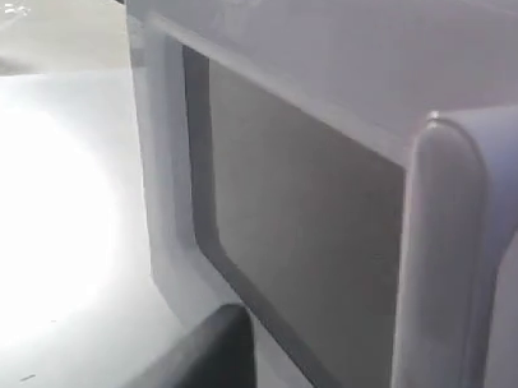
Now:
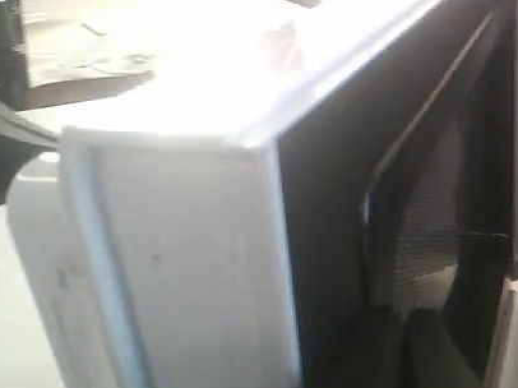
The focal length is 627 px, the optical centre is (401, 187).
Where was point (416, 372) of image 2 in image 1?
on the gripper
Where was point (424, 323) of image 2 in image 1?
on the gripper
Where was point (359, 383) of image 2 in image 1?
on the gripper
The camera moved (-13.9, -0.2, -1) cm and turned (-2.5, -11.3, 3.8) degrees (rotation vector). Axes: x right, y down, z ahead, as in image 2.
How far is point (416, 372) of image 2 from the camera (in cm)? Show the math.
Match in image 1: it moves with the camera, so can't triangulate
Estimated depth ~ 9.3 cm
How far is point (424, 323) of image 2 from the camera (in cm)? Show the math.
Match in image 1: it moves with the camera, so can't triangulate
Estimated depth ~ 10.7 cm
